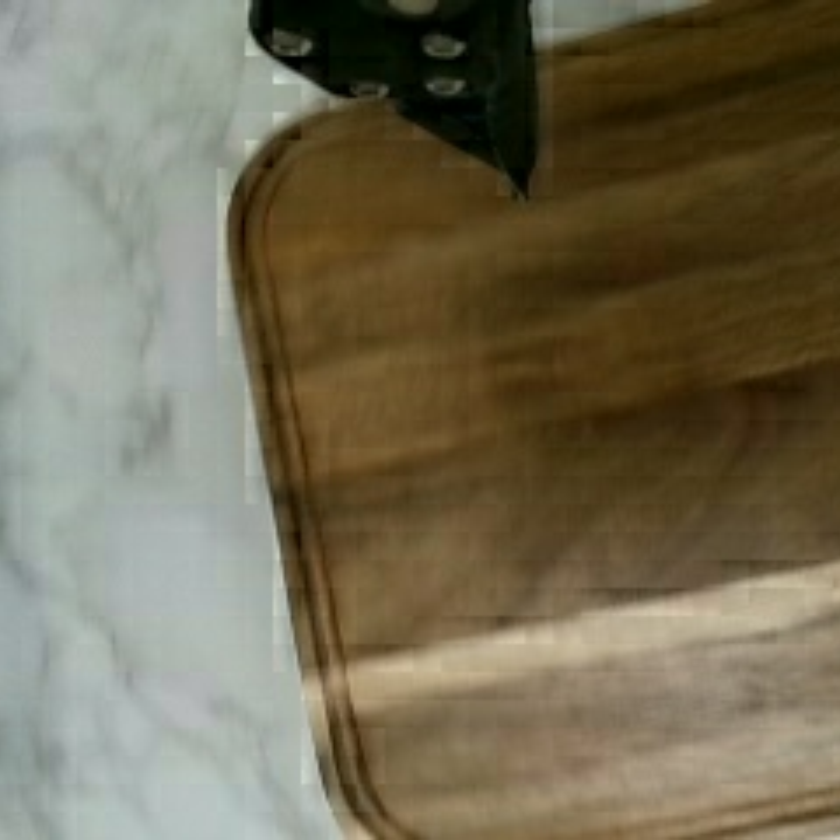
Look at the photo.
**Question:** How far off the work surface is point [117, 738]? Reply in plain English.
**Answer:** Its height is 0.0 cm.

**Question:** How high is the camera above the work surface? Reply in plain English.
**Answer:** The camera is at 40.4 cm.

